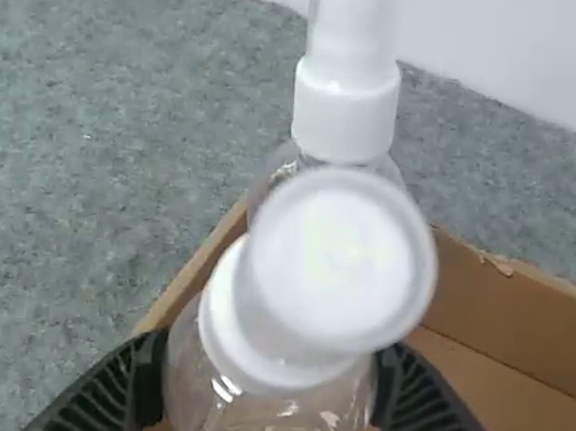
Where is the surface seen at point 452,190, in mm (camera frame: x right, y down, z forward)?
(76, -12, 284)

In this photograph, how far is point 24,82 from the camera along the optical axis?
12.31 inches

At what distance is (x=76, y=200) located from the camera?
0.874ft

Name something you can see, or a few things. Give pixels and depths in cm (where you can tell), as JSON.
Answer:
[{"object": "bottle", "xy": [310, 267]}, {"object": "cardboard box", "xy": [531, 320], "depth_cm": 21.1}]

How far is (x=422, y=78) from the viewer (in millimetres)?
330

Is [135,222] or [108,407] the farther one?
[135,222]

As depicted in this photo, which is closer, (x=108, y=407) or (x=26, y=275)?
(x=108, y=407)

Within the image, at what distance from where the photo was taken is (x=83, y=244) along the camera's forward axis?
25.2 cm

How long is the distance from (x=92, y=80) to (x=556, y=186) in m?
0.236

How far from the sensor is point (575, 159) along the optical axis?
0.295m

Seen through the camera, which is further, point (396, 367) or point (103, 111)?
point (103, 111)

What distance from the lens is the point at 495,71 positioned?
1.028ft

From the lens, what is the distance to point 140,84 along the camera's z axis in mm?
317

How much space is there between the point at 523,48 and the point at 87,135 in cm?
21.6

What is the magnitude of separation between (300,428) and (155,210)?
169 mm

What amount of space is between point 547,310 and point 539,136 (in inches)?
4.99

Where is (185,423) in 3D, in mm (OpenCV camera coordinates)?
(-21, 42, 121)

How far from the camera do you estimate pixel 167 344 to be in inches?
4.84
